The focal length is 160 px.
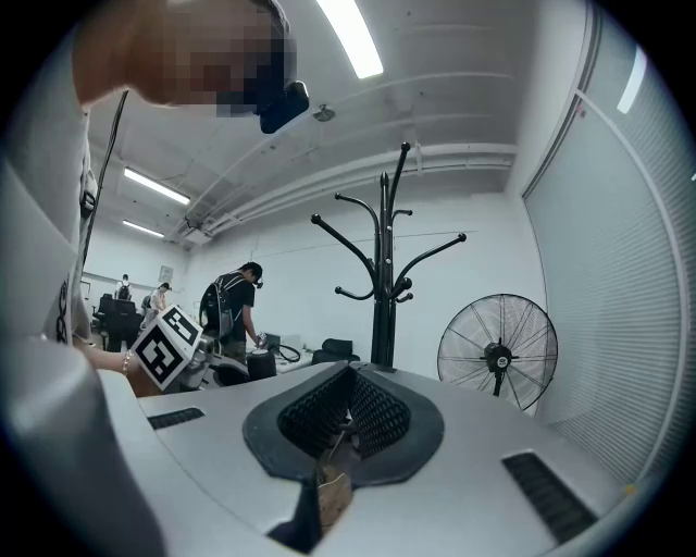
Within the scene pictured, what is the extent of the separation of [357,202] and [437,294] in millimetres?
1333

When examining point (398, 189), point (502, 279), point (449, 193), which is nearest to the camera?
point (502, 279)

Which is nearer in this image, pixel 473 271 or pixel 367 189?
pixel 473 271

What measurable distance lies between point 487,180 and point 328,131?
207.3 cm

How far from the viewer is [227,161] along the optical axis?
2087mm

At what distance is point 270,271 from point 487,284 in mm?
2797

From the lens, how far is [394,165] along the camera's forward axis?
144.3cm

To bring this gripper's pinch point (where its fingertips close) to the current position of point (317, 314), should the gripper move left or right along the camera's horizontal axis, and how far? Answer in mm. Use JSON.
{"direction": "left", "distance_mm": 401}

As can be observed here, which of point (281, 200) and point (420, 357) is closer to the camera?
point (420, 357)

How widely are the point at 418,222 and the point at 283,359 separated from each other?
2.073m

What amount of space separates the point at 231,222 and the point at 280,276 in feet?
5.075

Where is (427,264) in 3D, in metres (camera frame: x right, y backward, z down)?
(0.778, -1.571, -0.133)

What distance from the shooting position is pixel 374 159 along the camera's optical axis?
4.572 feet

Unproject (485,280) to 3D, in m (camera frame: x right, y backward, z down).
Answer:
(1.283, -1.311, 0.020)

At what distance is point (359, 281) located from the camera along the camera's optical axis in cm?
180.7

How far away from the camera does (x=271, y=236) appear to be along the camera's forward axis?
2.612m

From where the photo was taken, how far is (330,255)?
2.037m

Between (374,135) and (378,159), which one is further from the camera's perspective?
(374,135)

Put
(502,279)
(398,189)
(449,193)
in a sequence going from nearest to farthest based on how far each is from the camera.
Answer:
(502,279), (449,193), (398,189)

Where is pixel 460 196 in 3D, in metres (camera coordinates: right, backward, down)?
(1.271, -1.585, -0.951)

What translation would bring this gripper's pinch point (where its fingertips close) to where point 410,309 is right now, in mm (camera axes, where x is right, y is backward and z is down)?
(587, -1430, 256)

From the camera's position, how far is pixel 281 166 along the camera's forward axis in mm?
2191

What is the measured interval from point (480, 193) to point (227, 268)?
445.0cm

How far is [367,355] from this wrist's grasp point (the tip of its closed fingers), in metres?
1.657

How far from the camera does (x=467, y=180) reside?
1.586 m

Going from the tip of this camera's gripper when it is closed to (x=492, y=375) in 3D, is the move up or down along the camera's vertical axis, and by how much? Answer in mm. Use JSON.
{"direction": "down", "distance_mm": 568}

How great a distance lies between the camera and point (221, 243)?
3.401 m
